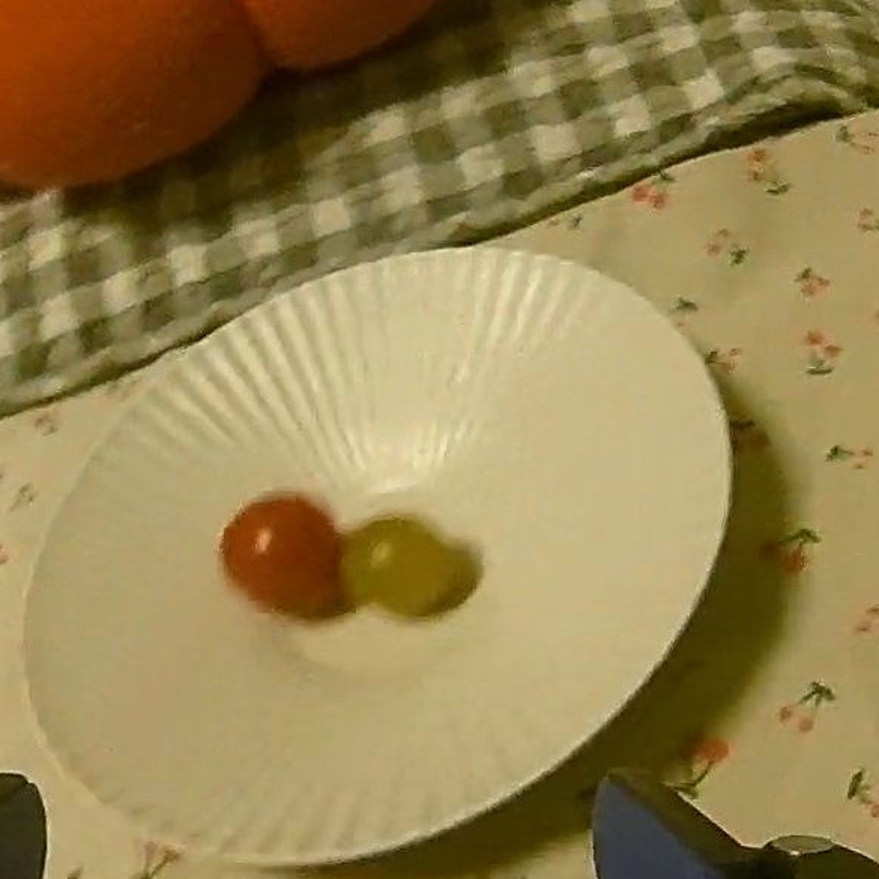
**After turning this image 90 degrees to the left, is the red tomato at (283, 544) in the bottom or top half?**
Bottom

**Claim one: the red tomato at (283, 544) is bigger than the white ribbed plate at (516, 401). Claim two: the white ribbed plate at (516, 401) is bigger than the red tomato at (283, 544). Which claim is true, claim two or claim one?**
Claim two

**Of the two sideways gaps around the red tomato at (283, 544), is the gap to the left border the smaller one?**
Yes

